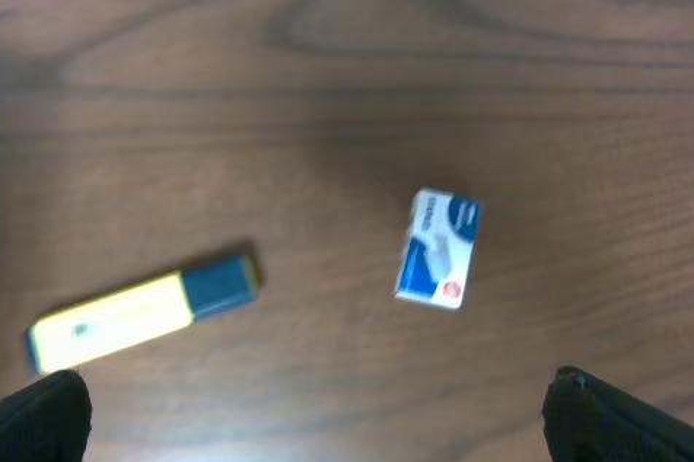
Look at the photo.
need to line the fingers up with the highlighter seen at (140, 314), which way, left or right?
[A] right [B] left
[B]
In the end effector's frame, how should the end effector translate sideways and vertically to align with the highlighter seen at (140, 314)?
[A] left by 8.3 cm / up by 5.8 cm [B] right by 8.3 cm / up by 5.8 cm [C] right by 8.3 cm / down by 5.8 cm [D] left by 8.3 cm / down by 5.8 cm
[D]
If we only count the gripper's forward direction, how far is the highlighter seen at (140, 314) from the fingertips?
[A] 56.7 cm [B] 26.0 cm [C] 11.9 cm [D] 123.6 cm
[C]
